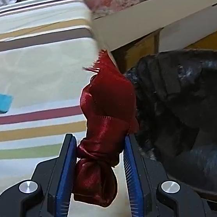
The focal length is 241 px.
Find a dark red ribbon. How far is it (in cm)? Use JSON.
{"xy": [106, 116], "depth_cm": 11.8}
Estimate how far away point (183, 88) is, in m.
0.383
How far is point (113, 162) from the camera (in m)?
0.114
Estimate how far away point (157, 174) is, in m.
0.086
